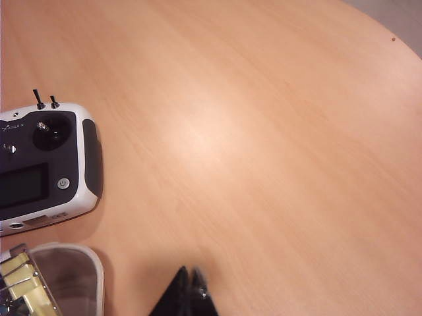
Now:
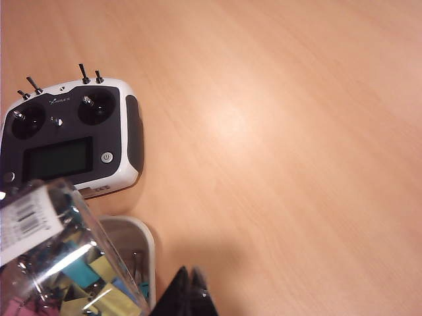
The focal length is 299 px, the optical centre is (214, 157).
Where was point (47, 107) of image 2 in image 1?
[0, 134]
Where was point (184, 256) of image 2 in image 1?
[146, 280]
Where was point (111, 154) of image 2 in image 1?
[67, 180]
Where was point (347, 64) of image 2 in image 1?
[296, 86]
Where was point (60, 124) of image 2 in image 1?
[13, 151]
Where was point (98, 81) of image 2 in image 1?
[53, 107]
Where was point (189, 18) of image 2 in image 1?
[147, 42]
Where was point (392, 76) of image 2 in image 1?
[336, 96]
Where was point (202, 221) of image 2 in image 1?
[163, 243]
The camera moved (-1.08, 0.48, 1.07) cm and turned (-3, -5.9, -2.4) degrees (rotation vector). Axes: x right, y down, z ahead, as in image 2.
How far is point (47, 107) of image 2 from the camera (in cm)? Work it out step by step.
In image 1: (0, 134)
Lens distortion: small
Corrected for the turn = (0, 134) rotated by (3, 5.9, 2.4) degrees = (44, 112)
Shift in y = 112 - 107 = 5 px, too small to triangulate
Depth ≈ 36.6 cm
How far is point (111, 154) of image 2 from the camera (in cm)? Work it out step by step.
In image 1: (67, 180)
Lens distortion: small
Corrected for the turn = (67, 180) rotated by (3, 5.9, 2.4) degrees = (103, 158)
Shift in x = 103 - 111 = -8 px, too small to triangulate
Depth ≈ 33.4 cm
